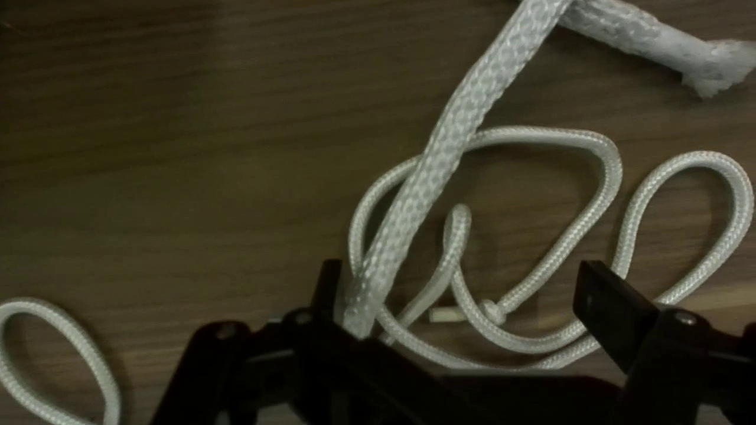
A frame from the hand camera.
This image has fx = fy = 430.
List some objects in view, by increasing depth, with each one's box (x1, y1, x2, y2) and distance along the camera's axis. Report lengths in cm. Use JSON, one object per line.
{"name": "thick white braided rope", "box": [343, 0, 571, 337], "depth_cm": 14.4}
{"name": "thick white braided rope", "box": [559, 0, 756, 97], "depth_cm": 15.3}
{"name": "thin white cord", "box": [0, 298, 122, 425], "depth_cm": 18.1}

